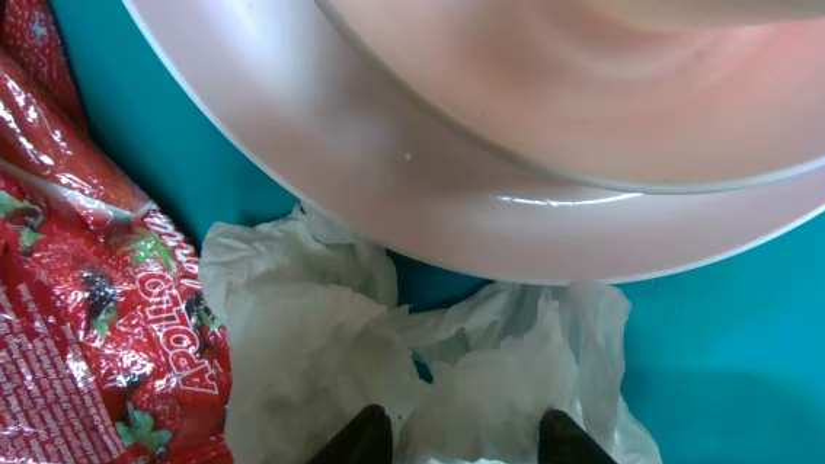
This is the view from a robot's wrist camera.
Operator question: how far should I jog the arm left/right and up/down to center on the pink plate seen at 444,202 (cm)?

left 0.4 / up 3.9

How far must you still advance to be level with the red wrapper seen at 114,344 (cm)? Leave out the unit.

2.0

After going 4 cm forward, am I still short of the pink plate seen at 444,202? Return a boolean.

false

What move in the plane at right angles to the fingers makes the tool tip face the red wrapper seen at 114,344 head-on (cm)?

left 8.3 / up 0.6

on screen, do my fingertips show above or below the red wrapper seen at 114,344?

below

